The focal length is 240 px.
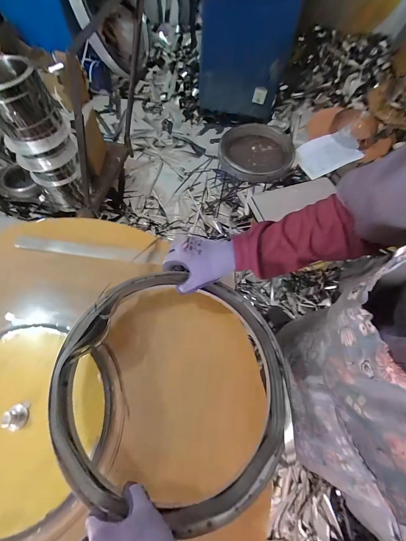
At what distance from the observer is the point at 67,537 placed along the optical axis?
0.317 m

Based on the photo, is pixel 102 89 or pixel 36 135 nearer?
pixel 36 135

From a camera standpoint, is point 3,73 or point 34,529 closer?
point 34,529

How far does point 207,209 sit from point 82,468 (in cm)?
146.8

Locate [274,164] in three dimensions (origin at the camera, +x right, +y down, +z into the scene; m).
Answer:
(0.352, -0.533, 1.242)

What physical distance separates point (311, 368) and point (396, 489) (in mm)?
219

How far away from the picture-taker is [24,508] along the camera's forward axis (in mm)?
311

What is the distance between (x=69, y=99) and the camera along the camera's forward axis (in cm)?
194.7

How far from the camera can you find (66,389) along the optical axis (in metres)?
0.346

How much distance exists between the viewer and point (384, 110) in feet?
4.890

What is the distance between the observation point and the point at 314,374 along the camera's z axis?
1.439ft

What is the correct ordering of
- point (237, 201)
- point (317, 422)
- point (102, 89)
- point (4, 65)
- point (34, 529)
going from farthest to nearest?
point (102, 89)
point (237, 201)
point (4, 65)
point (317, 422)
point (34, 529)

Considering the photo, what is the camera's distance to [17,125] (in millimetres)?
920

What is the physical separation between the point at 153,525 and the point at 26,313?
42.2 cm

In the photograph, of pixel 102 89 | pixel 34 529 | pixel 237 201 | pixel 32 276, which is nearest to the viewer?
pixel 34 529

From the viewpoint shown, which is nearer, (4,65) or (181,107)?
(4,65)

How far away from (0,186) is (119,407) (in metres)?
1.527

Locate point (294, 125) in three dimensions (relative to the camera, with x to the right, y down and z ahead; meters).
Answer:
(0.744, -1.216, 2.081)

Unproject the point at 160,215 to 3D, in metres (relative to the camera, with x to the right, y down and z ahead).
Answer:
(-0.289, -0.356, 1.526)

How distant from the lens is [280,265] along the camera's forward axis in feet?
1.288

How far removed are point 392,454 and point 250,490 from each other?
179 mm

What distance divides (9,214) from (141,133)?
3.844 feet

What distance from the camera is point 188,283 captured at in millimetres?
397
